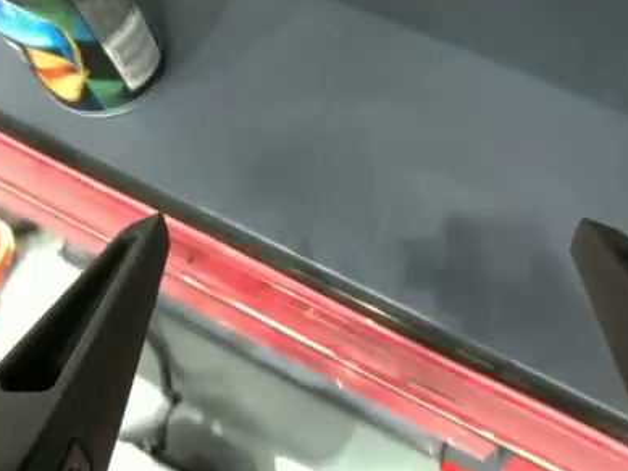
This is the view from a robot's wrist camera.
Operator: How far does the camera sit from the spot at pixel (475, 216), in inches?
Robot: approx. 10.5 inches
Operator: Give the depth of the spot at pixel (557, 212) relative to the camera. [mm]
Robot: approx. 263 millimeters
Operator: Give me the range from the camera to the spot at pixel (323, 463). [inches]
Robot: approx. 41.5 inches
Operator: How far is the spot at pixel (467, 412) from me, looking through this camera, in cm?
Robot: approx. 26.0 centimeters
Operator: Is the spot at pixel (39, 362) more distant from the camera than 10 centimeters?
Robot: no
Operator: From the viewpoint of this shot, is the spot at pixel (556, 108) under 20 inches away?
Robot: yes
